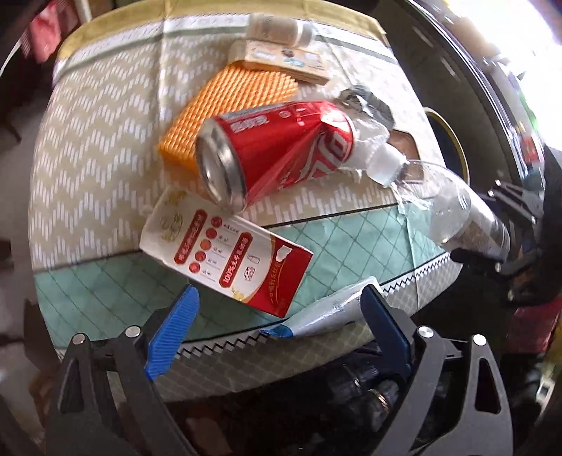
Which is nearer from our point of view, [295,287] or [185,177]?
[295,287]

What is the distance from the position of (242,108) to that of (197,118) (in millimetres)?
40

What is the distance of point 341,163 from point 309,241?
0.243 feet

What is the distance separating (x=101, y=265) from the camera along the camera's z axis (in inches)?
5.49

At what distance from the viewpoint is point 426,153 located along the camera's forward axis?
10.36 inches

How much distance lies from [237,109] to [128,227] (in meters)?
0.138

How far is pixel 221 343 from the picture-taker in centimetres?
16.1

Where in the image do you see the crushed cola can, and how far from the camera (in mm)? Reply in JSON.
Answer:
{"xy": [277, 158], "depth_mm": 115}

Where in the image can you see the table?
(88, 168)

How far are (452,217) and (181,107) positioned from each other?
0.261 meters

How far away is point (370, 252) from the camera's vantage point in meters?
0.209

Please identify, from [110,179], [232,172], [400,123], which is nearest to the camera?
[232,172]

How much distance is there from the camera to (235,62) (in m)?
0.175

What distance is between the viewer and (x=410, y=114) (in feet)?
0.871

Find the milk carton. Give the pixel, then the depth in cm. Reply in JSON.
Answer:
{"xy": [224, 259], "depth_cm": 14.0}

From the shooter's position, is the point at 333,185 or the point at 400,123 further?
the point at 400,123

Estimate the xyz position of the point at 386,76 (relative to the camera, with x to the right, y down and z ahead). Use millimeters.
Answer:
(182, -259, 265)

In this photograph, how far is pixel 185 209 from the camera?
0.134 meters

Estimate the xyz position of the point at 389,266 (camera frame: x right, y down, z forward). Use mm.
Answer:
(121, 40, 215)

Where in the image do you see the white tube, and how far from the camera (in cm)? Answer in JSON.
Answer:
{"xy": [326, 312], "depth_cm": 16.3}

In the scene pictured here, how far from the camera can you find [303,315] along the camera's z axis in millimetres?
162
